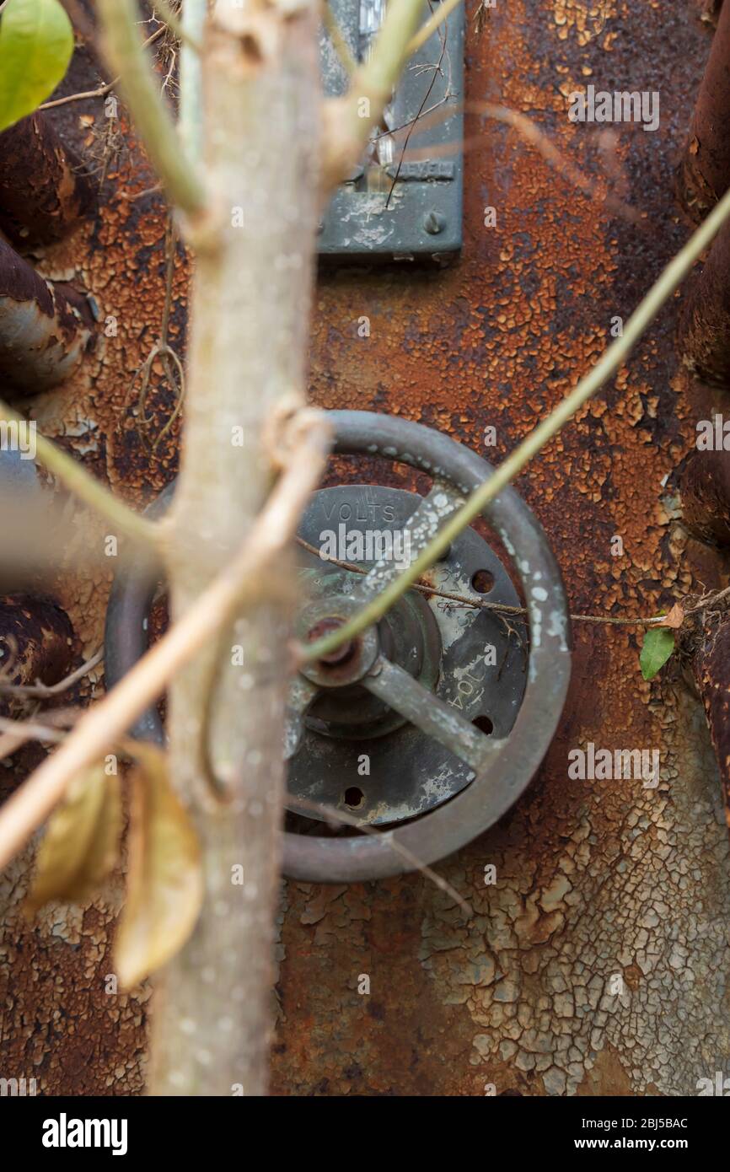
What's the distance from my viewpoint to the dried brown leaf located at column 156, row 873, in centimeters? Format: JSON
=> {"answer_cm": 44.2}
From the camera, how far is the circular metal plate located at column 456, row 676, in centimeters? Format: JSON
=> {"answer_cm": 79.2}
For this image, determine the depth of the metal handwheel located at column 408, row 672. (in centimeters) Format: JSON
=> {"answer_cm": 77.1}
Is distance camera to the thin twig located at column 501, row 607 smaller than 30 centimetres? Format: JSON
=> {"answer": false}
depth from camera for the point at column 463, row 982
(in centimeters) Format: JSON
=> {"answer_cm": 79.5}
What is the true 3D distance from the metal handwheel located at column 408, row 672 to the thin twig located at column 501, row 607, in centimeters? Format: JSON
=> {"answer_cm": 5.8}
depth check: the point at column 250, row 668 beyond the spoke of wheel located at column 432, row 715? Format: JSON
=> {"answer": false}
